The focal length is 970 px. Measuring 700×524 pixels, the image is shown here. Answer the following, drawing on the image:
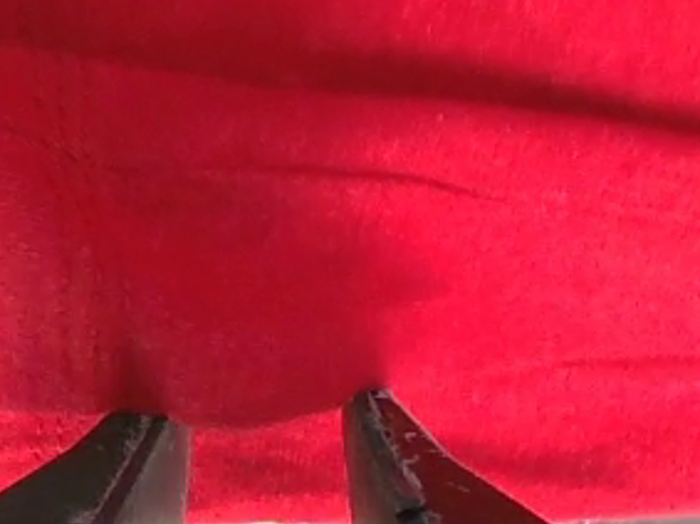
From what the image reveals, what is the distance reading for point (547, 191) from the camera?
0.152 meters

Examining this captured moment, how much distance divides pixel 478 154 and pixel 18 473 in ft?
0.292

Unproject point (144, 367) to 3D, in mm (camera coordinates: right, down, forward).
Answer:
(-31, 16, 145)

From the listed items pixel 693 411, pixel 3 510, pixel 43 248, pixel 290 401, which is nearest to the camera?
pixel 3 510

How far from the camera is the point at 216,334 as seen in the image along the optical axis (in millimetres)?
146

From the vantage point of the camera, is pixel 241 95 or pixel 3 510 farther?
pixel 241 95

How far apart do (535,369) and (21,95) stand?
99 mm

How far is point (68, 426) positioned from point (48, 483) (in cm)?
5.3

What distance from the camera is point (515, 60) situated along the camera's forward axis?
0.143 meters

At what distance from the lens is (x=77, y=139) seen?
0.430 ft

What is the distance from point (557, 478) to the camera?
7.37 inches

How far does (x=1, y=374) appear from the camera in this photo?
0.456 feet

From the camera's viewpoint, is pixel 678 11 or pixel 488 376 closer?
pixel 678 11

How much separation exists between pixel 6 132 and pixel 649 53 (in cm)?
9.4

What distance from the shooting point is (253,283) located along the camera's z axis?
14.4 cm

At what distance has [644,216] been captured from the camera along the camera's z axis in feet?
0.525

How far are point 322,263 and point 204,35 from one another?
0.038 metres

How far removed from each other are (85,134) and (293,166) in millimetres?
30

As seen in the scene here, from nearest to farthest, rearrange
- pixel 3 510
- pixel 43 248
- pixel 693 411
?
1. pixel 3 510
2. pixel 43 248
3. pixel 693 411

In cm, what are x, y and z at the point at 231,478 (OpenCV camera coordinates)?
(-2.1, 3.8, 16.8)

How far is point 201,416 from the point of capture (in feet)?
0.508

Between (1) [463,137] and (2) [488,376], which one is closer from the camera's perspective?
(1) [463,137]

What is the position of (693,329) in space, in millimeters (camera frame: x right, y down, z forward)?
(61, 12, 176)
